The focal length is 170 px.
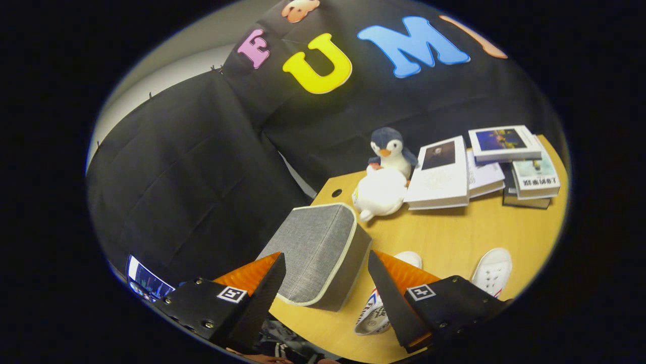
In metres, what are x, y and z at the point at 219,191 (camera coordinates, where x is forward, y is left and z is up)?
(0.868, 0.662, -0.019)

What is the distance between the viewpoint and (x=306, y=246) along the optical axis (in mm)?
317

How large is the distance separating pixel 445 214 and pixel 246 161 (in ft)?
3.629

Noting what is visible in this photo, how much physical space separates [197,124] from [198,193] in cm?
52.3

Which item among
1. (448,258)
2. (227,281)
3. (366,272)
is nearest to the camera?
(227,281)

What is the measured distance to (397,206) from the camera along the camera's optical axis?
1.375 ft

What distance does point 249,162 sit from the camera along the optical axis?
1.016 metres

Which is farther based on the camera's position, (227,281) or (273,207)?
(273,207)

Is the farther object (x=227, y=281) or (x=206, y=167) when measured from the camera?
(x=206, y=167)

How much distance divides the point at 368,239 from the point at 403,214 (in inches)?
5.17

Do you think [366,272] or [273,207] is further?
[273,207]

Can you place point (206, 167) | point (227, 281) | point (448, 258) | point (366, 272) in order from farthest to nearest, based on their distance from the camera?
point (206, 167), point (366, 272), point (448, 258), point (227, 281)

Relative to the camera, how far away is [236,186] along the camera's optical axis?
37.43 inches

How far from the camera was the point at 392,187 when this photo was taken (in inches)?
16.88

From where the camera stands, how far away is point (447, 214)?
1.107ft

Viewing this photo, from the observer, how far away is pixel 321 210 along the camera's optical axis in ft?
1.275

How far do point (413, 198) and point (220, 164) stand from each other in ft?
3.408

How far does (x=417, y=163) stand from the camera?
1.483ft

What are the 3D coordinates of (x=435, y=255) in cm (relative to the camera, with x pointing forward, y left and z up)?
(27.8, -23.7, -16.8)

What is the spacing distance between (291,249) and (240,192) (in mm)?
802

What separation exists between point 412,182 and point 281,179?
932 millimetres

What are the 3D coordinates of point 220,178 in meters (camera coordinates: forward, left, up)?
(0.876, 0.665, 0.075)

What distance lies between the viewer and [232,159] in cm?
93.7
